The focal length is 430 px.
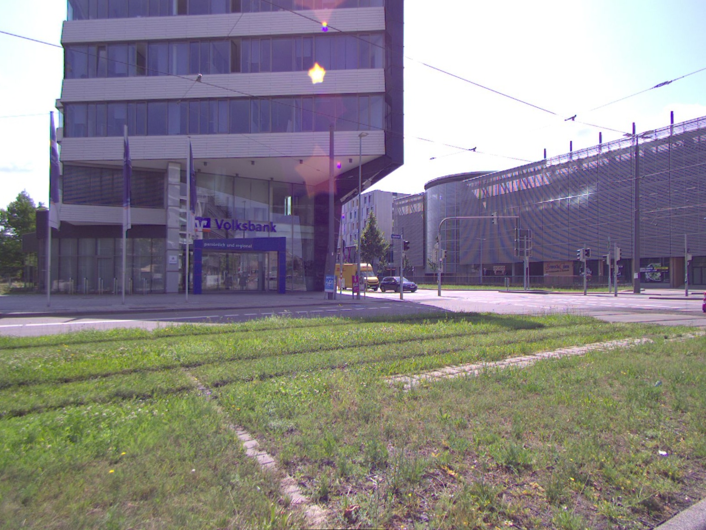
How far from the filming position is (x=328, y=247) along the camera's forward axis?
74.9 feet

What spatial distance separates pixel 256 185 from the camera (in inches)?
1309

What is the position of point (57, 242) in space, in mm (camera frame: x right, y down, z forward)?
(-20917, -1522, 30448)

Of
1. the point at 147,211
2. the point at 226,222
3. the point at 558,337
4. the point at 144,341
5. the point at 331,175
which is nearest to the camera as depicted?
the point at 144,341

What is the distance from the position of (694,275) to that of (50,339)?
7918 centimetres

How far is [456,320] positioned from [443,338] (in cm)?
304

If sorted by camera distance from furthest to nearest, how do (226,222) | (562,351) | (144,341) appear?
1. (226,222)
2. (144,341)
3. (562,351)

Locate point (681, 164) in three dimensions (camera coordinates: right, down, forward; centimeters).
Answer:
(5393, -1571, 7209)

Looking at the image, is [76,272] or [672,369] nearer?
[672,369]

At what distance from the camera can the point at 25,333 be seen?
9.14m

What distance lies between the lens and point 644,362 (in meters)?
6.80

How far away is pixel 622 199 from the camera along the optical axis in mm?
70793

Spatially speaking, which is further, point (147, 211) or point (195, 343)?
point (147, 211)

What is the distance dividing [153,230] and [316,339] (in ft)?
82.8

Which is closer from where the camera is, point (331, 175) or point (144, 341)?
point (144, 341)

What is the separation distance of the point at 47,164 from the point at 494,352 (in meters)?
16.9

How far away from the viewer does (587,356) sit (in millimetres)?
7166

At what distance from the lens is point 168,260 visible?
28.2 metres

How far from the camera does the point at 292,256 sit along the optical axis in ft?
130

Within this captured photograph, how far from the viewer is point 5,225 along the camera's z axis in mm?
65148

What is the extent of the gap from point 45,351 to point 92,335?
206 centimetres

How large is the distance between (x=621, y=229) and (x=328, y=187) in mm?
65609

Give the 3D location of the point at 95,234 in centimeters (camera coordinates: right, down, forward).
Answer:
(-1797, -203, 3006)
